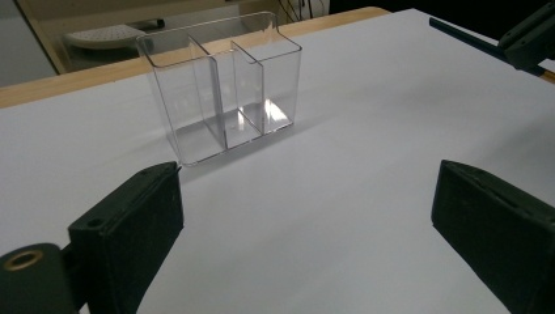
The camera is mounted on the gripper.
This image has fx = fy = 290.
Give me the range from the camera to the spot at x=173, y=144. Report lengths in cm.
About 26.1 centimetres
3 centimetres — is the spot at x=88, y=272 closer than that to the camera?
No
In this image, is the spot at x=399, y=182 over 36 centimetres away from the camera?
No
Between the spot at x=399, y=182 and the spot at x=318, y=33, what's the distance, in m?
About 0.336 metres
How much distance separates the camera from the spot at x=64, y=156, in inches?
About 10.6 inches
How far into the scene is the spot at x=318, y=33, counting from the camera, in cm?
About 49.2 centimetres
